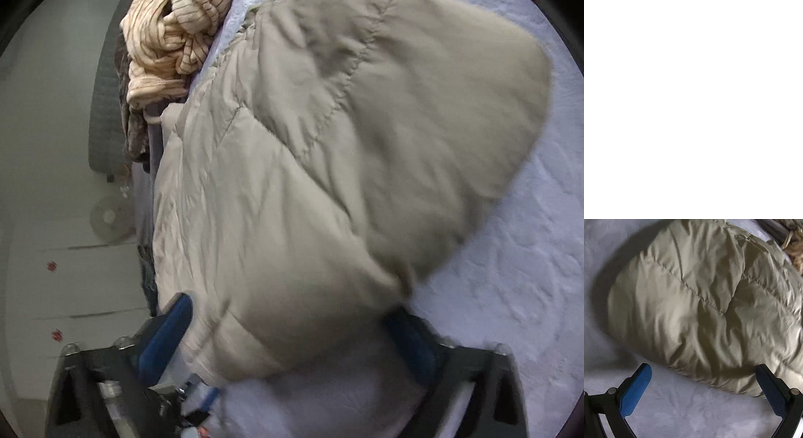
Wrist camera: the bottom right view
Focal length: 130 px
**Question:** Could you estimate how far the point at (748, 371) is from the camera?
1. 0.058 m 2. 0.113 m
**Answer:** 2. 0.113 m

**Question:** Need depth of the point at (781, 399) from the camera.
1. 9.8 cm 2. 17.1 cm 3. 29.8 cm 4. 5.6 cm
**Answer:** 4. 5.6 cm

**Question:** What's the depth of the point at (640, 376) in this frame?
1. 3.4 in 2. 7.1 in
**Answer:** 1. 3.4 in

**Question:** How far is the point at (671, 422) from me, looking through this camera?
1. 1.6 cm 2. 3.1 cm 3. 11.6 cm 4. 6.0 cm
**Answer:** 3. 11.6 cm

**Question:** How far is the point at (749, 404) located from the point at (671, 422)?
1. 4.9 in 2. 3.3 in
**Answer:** 1. 4.9 in

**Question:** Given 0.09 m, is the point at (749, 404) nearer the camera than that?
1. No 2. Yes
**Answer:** 1. No

